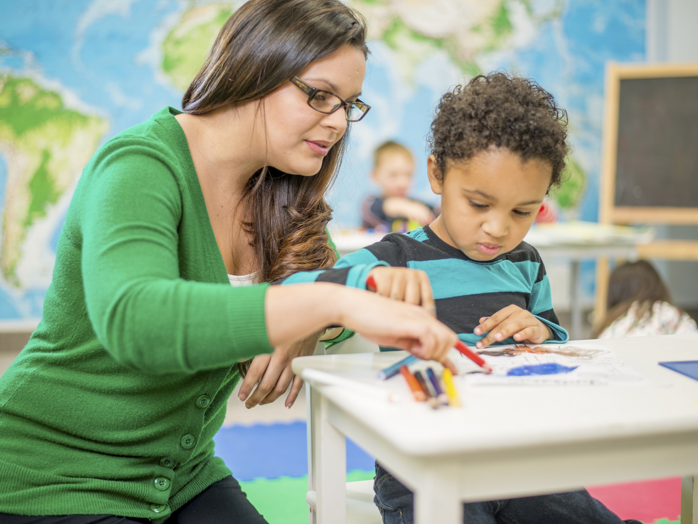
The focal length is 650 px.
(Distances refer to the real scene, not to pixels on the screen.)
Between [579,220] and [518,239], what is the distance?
3.71 m

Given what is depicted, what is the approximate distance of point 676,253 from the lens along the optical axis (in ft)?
12.4

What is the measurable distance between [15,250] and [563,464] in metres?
3.60

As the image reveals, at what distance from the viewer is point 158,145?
0.92 metres

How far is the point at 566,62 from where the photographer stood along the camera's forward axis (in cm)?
438

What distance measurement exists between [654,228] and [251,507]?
14.2ft

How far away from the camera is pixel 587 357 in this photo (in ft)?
2.90

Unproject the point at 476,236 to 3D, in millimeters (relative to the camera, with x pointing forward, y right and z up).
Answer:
(1052, 206, 42)

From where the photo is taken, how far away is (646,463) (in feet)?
2.16

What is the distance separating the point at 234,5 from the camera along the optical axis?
153 inches

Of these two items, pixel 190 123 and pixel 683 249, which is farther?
pixel 683 249

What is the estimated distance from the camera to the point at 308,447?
1.09 metres

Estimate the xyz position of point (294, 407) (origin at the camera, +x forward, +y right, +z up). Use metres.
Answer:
(2.69, -0.23, -0.60)

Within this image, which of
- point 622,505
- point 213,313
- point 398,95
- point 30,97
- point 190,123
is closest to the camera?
point 213,313

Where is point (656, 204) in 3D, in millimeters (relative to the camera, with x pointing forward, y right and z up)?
(3989, 1883, 350)

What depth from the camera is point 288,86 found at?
1038mm

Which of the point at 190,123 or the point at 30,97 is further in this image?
the point at 30,97

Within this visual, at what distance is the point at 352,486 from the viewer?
1225 millimetres

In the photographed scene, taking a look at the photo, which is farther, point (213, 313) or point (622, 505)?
point (622, 505)

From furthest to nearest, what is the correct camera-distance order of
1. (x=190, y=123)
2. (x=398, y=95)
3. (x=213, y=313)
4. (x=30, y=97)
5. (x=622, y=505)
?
(x=398, y=95)
(x=30, y=97)
(x=622, y=505)
(x=190, y=123)
(x=213, y=313)

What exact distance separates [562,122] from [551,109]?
0.10 feet

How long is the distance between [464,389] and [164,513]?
0.54 meters

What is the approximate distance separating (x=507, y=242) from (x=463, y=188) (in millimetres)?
117
